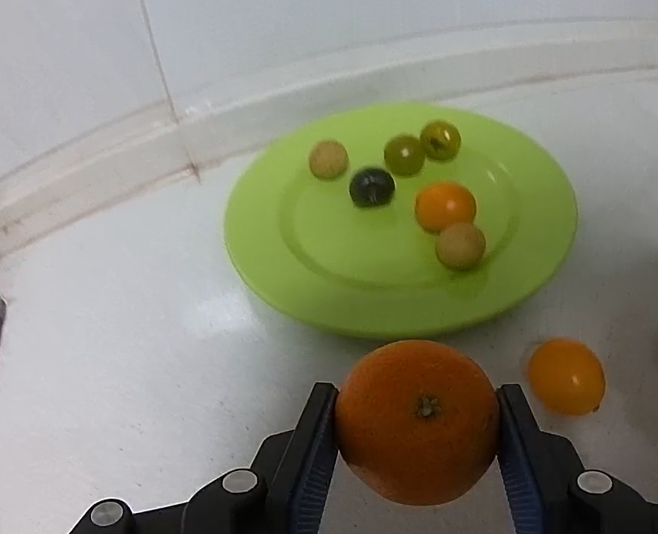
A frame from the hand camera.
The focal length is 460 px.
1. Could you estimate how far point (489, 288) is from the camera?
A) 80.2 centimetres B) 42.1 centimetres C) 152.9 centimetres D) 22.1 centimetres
D
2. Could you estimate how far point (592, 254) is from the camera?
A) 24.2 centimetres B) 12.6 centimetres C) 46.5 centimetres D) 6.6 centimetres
A
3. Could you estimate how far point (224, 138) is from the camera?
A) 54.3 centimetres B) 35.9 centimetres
B
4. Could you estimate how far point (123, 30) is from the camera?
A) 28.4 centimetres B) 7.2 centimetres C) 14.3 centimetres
A
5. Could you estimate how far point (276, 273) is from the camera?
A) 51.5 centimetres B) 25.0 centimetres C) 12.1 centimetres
B
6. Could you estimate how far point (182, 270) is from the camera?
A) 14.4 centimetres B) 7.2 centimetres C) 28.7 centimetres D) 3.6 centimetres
C
